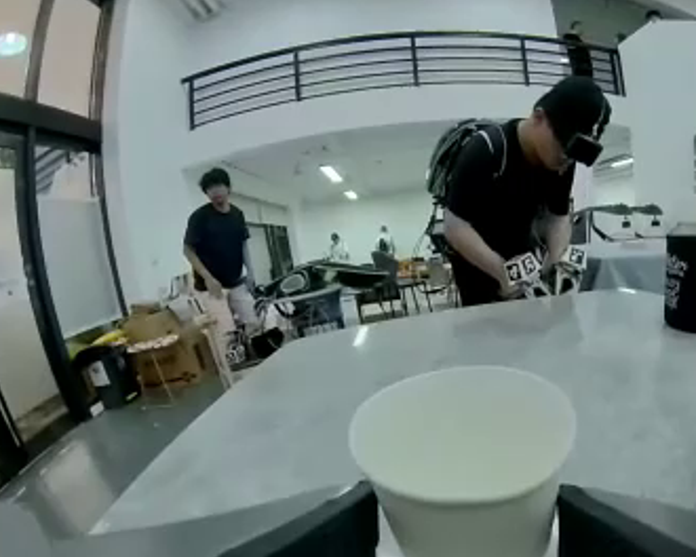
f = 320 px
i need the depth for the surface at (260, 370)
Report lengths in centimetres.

About 42.2 centimetres from the camera.

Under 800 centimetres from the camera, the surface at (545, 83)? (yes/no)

Yes.

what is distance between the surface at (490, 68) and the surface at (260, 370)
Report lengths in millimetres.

approx 4709 millimetres

